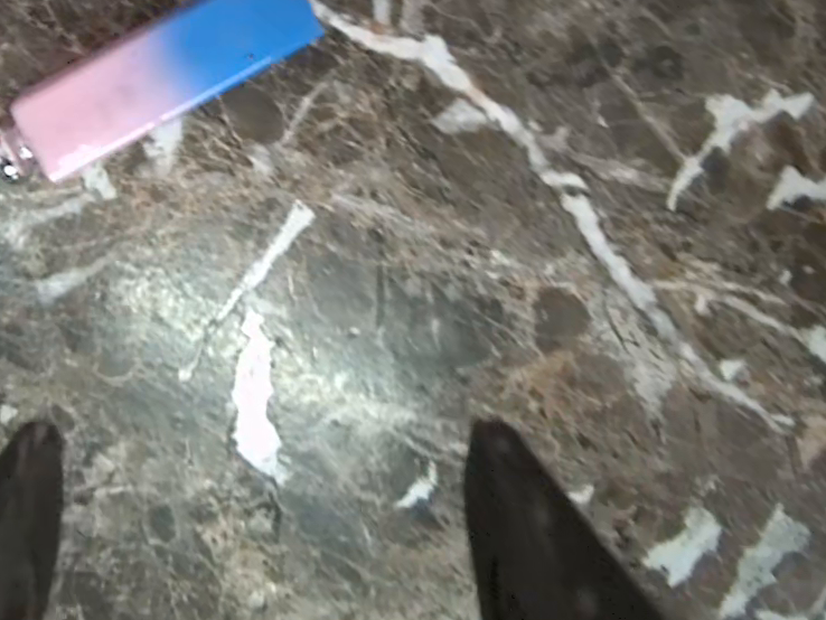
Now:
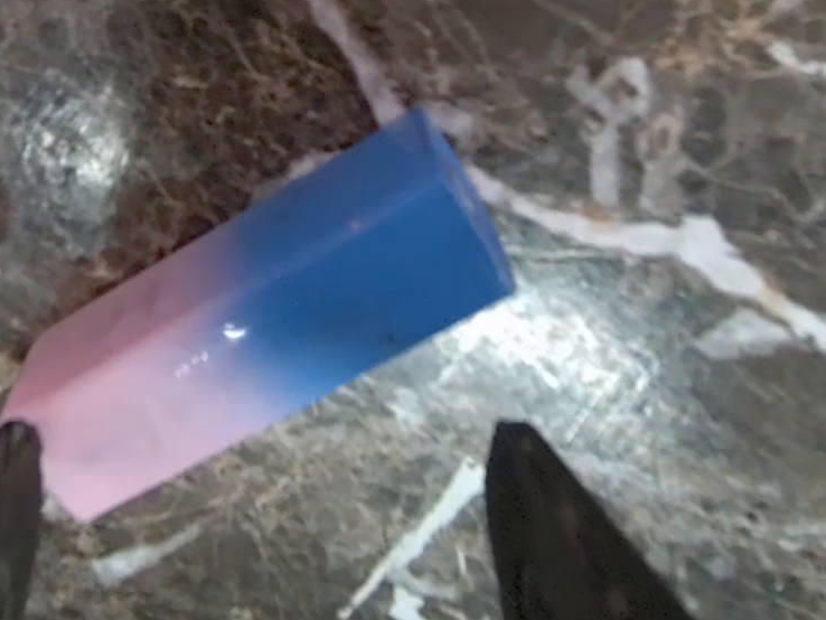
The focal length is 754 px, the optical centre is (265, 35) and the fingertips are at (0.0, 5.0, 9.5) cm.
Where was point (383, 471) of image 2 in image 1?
[244, 209]
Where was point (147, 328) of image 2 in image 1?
[108, 54]
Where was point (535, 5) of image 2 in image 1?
out of view
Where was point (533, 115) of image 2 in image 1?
out of view
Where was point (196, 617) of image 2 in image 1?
[105, 332]
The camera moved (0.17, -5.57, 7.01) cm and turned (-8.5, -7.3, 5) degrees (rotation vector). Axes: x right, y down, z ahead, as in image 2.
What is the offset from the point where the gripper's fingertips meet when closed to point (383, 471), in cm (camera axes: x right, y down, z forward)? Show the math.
In image 1: (244, 209)
Lens distortion: small
With the camera's turn undone = (244, 209) rotated by (8.5, 7.3, -5) degrees = (350, 92)
Shift in y = 92 - 471 = -379 px
Pixels from centre = 92 - 35 = 57 px
Depth = (focal length · move down - pixels from centre · move ahead) / shift = (754 · (-5.57) - 57 · 7.01) / (-379) = (-4199.78 - 399.57) / (-379) = -4599.35 / (-379) = 12.1 cm
Right of the camera ≈ 1.9 cm
Down from the camera ≈ 6.6 cm
From the fingertips = (right, down, depth) - fingertips = (1.9, 6.6, 12.1) - (0.0, 5.0, 9.5) = (1.9, 1.6, 2.6) cm
If I closed now, would that point be between the fingertips? no
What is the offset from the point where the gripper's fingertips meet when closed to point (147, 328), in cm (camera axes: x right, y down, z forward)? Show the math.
In image 1: (108, 54)
Lens distortion: small
With the camera's turn undone = (108, 54) rotated by (8.5, 7.3, -5) degrees = (203, -48)
Shift in y = -48 - 328 = -376 px
Pixels from centre = -48 - 35 = -83 px
Depth = (focal length · move down - pixels from centre · move ahead) / shift = (754 · (-5.57) - (-83) · 7.01) / (-376) = (-4199.78 - (-581.83)) / (-376) = -3617.95 / (-376) = 9.6 cm
Right of the camera ≈ -1.5 cm
Down from the camera ≈ 3.5 cm
From the fingertips = (right, down, depth) - fingertips = (-1.5, 3.5, 9.6) - (0.0, 5.0, 9.5) = (-1.5, -1.5, 0.1) cm
If I closed now, would that point be between the fingertips? maybe
